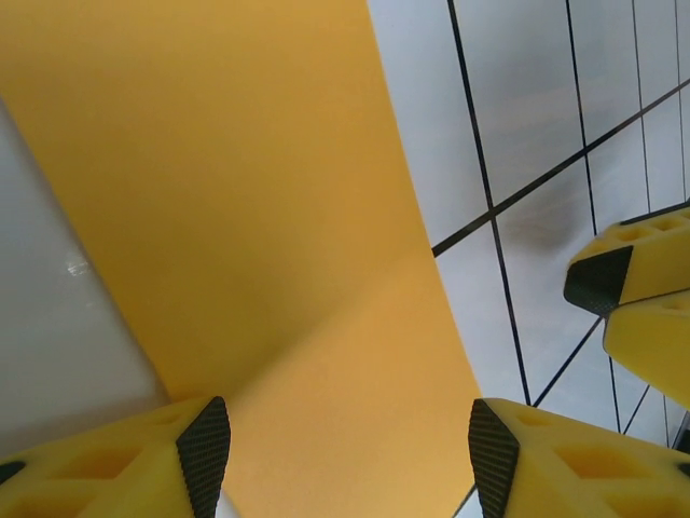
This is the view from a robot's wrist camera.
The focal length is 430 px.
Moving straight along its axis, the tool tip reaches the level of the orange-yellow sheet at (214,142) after 3 centimeters.
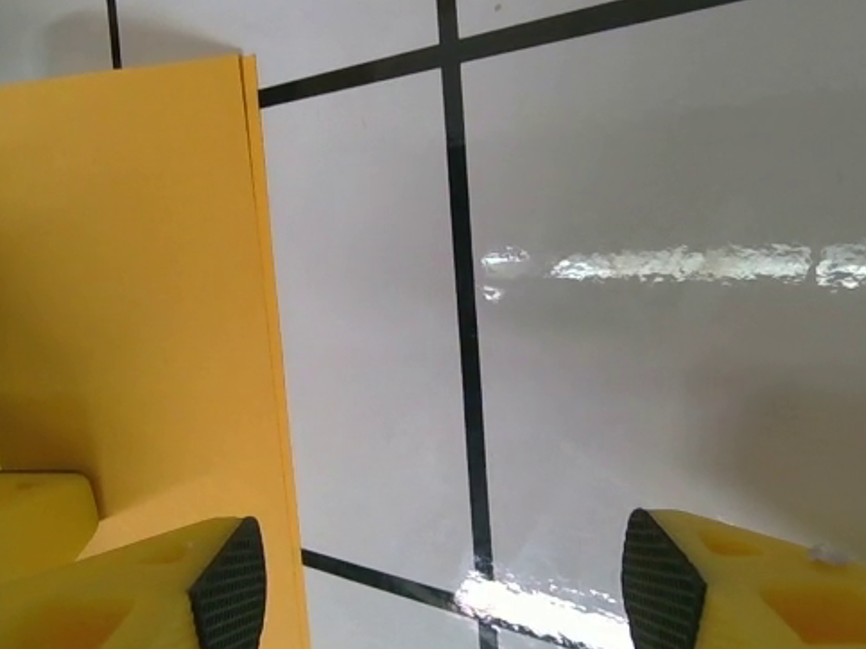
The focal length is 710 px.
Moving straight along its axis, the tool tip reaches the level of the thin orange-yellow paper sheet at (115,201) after 8 centimeters.
